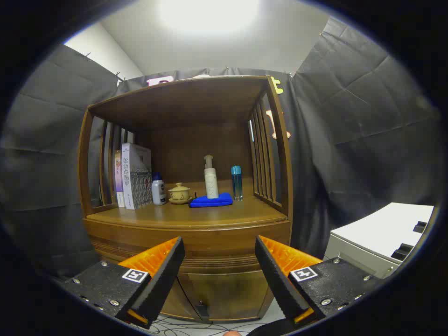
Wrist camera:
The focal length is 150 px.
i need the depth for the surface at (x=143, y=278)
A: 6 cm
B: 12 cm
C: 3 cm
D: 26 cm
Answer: A
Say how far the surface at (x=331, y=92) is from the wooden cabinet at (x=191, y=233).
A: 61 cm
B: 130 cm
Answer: B
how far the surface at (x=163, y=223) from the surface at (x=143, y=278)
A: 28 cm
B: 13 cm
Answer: A
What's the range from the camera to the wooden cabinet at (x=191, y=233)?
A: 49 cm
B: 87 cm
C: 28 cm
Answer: C
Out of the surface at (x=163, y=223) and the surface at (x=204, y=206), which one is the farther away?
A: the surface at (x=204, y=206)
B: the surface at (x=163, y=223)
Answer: A
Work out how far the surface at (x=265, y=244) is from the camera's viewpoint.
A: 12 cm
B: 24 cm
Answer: A
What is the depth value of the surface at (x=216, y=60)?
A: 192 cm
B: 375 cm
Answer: A
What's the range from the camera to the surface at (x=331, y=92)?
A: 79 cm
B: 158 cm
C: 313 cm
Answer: A
